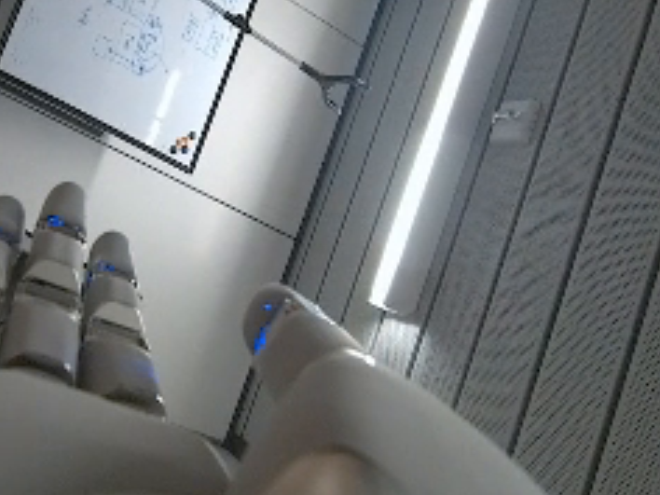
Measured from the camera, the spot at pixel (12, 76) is 1.862 m away.
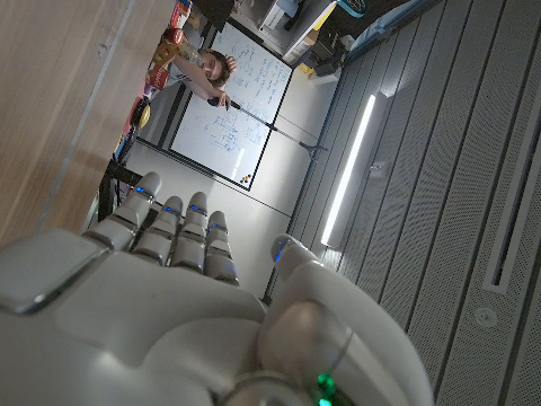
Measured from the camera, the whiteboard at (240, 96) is 2.270 m away.
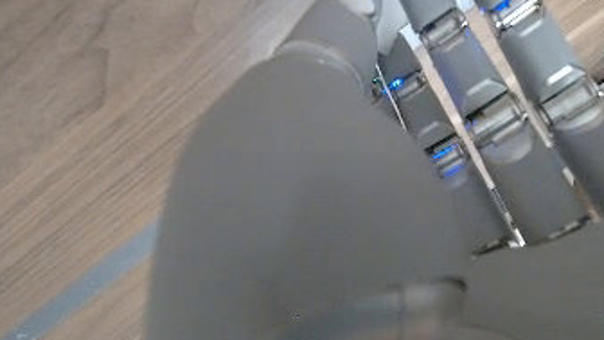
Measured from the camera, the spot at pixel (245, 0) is 0.160 m away.
